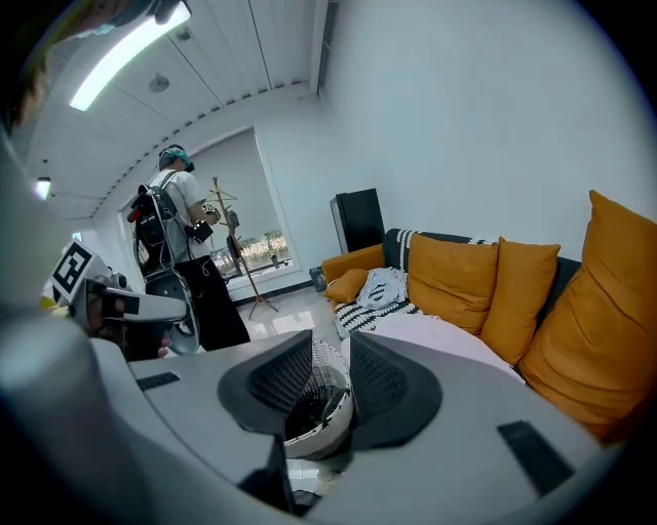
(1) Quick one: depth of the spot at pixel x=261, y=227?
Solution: 2071 millimeters.
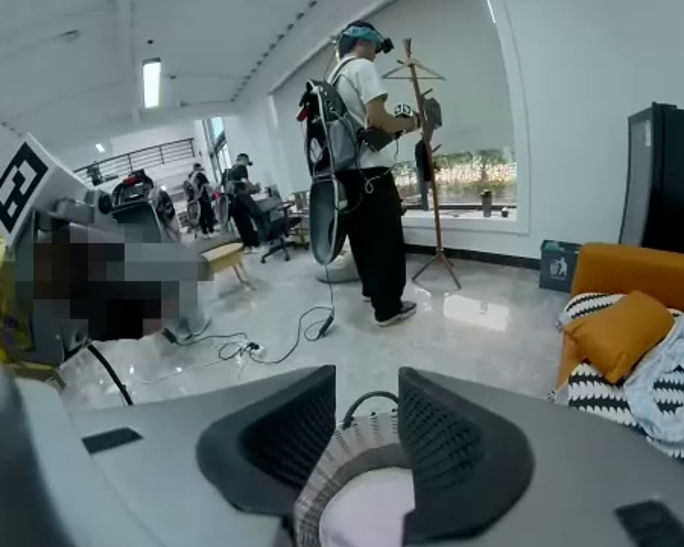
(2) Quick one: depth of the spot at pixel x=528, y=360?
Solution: 793 millimeters.
